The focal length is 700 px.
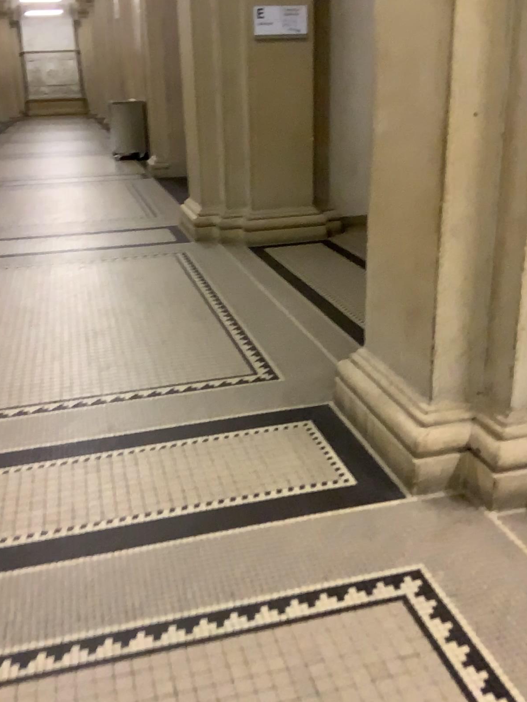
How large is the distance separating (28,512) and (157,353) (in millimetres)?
1401

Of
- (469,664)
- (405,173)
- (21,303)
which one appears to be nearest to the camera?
(469,664)

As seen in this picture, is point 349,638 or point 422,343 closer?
point 349,638

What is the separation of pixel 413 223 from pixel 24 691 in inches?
66.7

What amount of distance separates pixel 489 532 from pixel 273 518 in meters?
0.65

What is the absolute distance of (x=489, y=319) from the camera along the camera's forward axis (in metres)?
2.17

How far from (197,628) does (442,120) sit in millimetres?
1558

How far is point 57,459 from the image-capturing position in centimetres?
260

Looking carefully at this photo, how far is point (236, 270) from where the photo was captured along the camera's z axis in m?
4.90

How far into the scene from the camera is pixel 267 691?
162 centimetres

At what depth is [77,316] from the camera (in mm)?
4114

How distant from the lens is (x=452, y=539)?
2108 millimetres

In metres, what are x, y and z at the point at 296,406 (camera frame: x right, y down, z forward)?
(0.14, 0.23, 2.97)

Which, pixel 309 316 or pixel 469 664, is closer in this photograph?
pixel 469 664

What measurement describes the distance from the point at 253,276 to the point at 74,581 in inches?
120

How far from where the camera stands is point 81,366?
11.2 feet

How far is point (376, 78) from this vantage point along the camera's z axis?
219 cm

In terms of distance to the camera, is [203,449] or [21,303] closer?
[203,449]

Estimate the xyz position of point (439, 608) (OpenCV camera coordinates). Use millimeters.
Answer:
(450, 659, 1844)

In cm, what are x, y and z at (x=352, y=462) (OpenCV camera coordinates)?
(32, 40, 253)

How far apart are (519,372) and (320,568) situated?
0.83 metres

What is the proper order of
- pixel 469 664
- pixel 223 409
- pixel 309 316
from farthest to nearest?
pixel 309 316 → pixel 223 409 → pixel 469 664

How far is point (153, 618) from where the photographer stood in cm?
183
